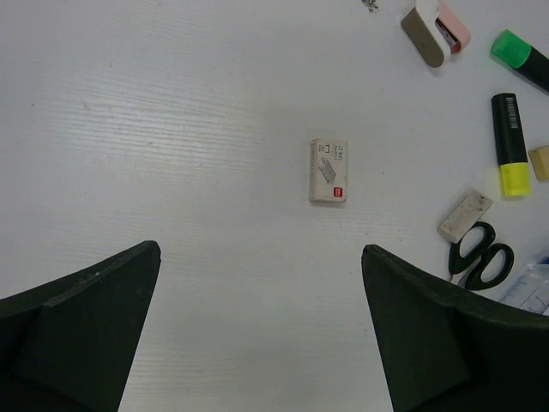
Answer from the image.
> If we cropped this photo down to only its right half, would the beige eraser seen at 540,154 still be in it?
yes
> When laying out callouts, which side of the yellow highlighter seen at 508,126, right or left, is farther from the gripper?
right
